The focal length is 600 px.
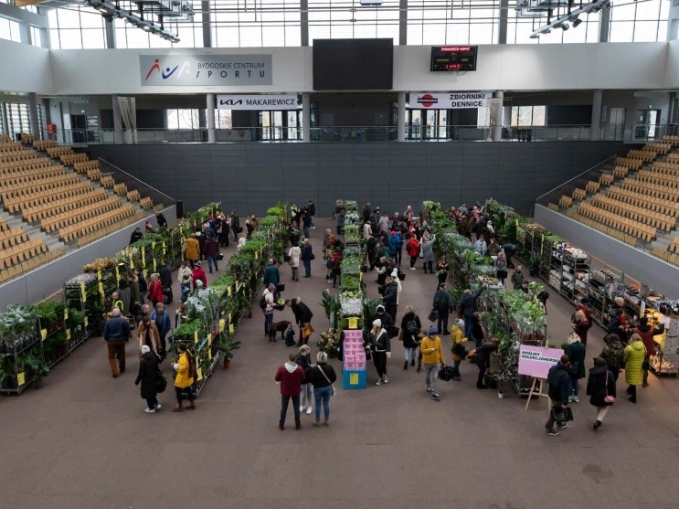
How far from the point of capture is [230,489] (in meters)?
7.78

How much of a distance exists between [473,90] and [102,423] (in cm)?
2355

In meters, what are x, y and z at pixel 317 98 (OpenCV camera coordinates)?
(-1.16, -8.24, 31.40)

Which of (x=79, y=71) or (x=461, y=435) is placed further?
(x=79, y=71)

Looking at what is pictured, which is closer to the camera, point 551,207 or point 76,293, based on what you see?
point 76,293

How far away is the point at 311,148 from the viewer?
95.0 ft

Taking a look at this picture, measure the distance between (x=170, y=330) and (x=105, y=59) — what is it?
1968 cm

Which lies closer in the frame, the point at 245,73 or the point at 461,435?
the point at 461,435

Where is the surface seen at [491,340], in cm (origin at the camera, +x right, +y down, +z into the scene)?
(289, 163, 1136)

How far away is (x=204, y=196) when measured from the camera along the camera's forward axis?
2947 centimetres

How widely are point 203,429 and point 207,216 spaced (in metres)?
15.5

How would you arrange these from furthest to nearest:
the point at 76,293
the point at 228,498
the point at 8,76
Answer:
the point at 8,76 > the point at 76,293 > the point at 228,498

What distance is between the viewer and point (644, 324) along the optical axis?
1103 cm

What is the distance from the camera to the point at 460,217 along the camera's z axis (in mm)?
23468

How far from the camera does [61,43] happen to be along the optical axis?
1174 inches

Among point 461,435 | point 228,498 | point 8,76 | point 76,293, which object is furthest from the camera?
point 8,76

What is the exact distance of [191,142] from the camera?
95.5ft

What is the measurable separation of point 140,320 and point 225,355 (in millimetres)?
2988

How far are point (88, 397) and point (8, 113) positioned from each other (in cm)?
3072

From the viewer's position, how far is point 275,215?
22.7 m

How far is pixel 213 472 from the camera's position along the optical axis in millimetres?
8157

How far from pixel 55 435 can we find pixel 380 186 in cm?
2200

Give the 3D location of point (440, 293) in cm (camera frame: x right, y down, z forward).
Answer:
(226, 88, 1340)
